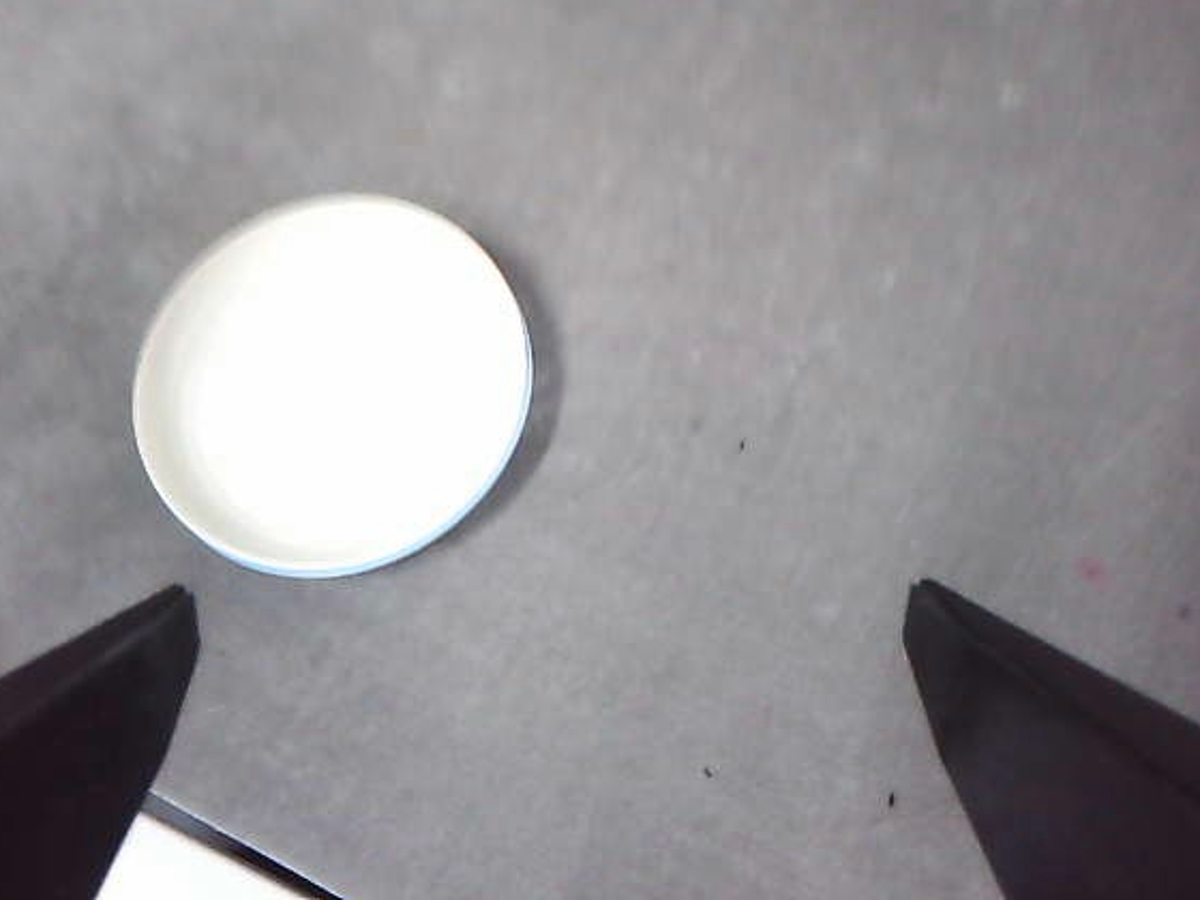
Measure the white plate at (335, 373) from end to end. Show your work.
Actual size ≈ 20.2 cm
Edges: (190, 528), (475, 243)
Size in pixels = √((475 - 190)² + (528 - 243)²) = 403 px
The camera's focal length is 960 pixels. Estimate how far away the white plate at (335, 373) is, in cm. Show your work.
Depth = focal length × actual size / size in pixels = 960 × 20.2 / 403 = 48.1 cm
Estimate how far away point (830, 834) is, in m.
0.393
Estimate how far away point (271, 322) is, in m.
0.530
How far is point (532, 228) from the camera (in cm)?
54.8
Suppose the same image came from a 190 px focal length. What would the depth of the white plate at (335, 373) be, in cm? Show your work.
Depth = focal length × actual size / size in pixels = 190 × 20.2 / 403 = 9.5 cm
